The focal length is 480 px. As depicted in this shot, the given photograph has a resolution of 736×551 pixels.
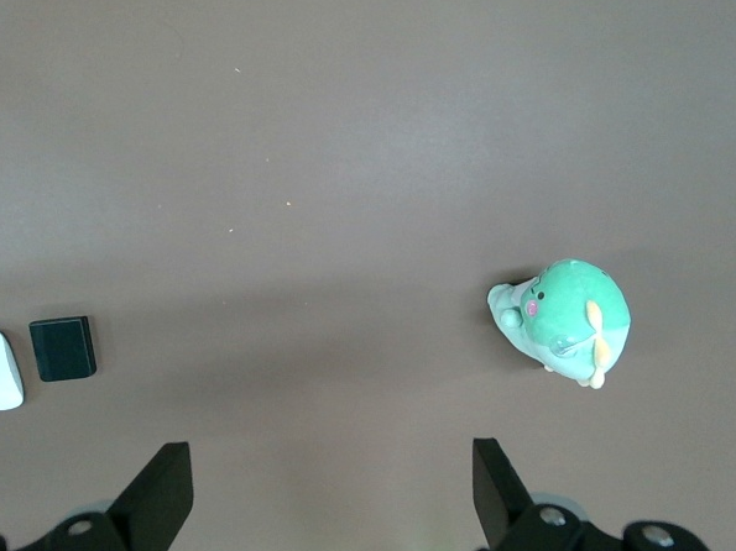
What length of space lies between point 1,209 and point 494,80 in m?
0.67

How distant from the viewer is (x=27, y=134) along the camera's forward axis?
2.012 feet

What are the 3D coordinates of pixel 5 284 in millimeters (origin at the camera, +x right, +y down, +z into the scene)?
(-494, 13, 642)

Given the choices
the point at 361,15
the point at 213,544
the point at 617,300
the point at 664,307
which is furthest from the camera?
the point at 213,544

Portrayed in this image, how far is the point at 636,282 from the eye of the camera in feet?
2.08

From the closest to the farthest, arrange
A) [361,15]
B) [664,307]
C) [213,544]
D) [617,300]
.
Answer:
[617,300]
[361,15]
[664,307]
[213,544]

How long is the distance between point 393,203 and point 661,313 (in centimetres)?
38.7

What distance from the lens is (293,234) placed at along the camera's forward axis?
2.062 ft

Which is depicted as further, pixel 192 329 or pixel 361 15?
pixel 192 329

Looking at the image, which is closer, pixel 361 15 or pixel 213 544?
pixel 361 15

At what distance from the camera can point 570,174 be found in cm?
61.4

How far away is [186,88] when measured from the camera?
1.983 ft

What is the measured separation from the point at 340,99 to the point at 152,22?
0.26 metres

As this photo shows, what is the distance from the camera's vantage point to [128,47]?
59.8 centimetres

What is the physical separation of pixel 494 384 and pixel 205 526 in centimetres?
46.4

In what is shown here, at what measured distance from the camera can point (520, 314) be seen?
54.2 centimetres

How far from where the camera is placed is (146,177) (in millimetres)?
620

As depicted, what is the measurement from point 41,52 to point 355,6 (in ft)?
1.32

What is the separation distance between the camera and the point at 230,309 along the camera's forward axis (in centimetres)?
64.4

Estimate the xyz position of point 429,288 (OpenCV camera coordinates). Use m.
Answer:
(0.082, 0.017, 0.637)

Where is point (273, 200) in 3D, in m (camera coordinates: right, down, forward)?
(-0.123, -0.097, 0.623)

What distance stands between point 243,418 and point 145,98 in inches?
17.53

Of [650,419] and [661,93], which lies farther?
[650,419]
